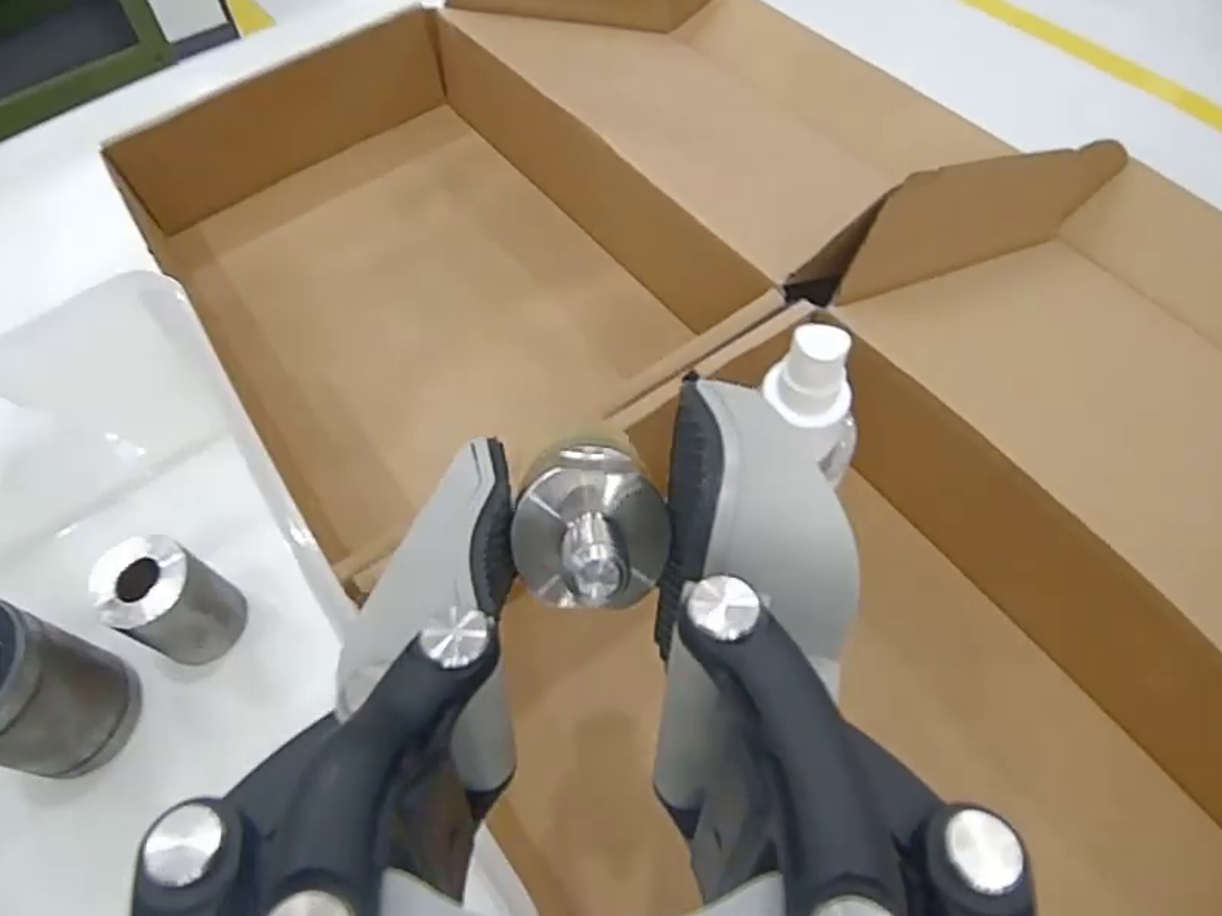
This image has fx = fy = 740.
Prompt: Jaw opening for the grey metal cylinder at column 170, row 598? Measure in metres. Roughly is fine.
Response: It measures about 0.04 metres.

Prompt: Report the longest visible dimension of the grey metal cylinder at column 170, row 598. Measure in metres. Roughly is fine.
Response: around 0.06 metres

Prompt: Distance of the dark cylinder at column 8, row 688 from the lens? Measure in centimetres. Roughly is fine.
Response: Looks like 24 centimetres.

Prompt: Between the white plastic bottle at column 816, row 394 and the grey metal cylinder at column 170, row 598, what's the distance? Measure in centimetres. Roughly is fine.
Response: Close to 24 centimetres.

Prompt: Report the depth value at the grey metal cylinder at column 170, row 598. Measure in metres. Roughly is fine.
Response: I'd estimate 0.28 metres.

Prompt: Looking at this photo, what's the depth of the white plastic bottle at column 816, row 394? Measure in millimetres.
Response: That's 208 millimetres.

